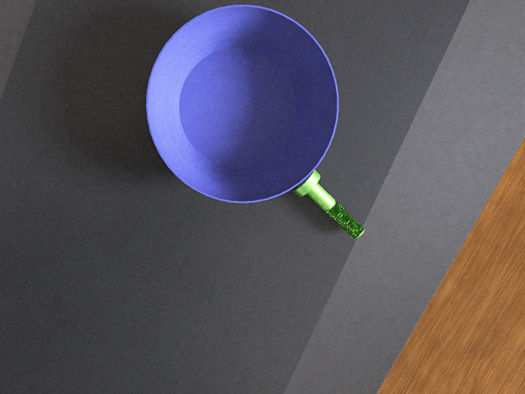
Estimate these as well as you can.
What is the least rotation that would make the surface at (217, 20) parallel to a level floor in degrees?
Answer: 65°
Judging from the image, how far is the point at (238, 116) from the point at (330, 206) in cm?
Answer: 9.5 cm
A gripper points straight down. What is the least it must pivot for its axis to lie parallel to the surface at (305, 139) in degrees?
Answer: 33°
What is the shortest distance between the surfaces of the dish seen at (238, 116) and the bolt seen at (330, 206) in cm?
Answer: 1.1 cm
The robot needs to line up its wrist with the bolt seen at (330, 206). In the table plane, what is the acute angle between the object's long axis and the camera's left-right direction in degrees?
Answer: 44°
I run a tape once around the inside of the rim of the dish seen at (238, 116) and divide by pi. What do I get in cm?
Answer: 12.7 cm
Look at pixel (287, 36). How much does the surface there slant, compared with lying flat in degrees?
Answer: 62°
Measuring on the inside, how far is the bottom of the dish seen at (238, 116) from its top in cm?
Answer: 3.7 cm
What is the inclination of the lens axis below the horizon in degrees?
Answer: 78°
